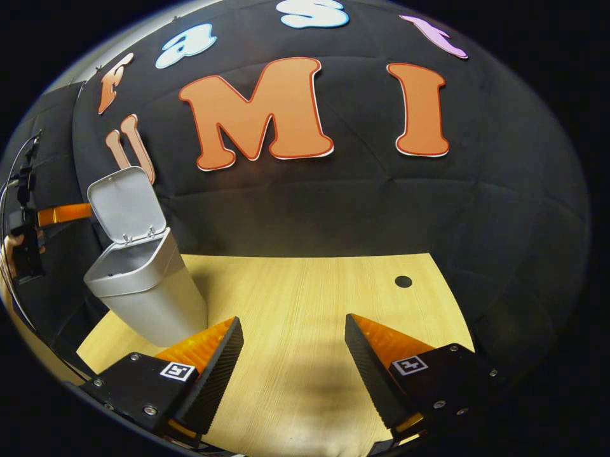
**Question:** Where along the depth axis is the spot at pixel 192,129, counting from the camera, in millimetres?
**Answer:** 456 millimetres

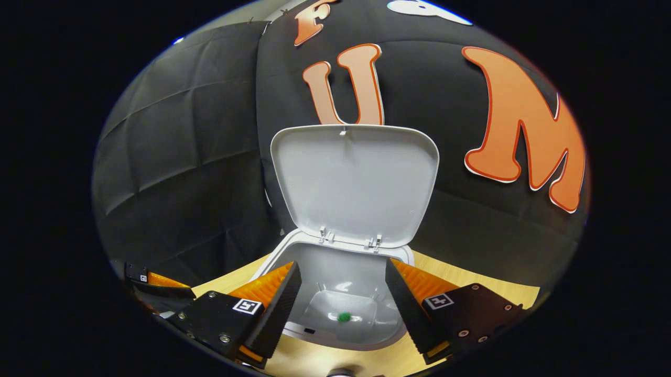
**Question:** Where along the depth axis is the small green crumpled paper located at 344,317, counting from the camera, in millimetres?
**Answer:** 338 millimetres

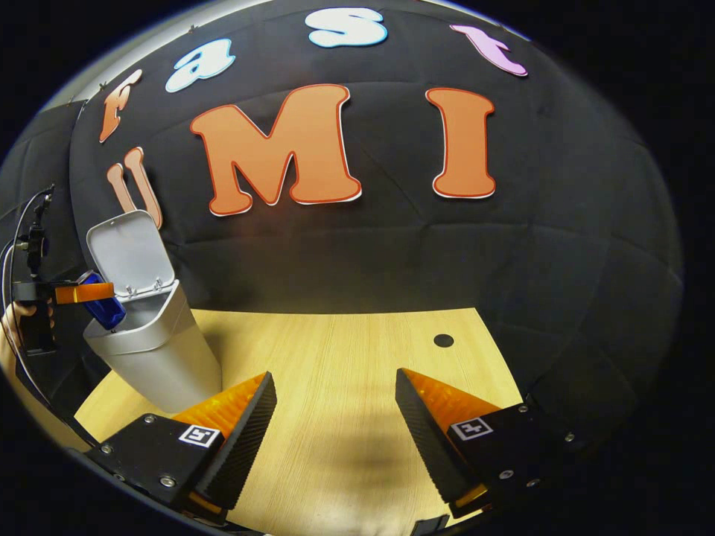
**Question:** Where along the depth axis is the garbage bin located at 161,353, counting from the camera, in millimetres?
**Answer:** 298 millimetres

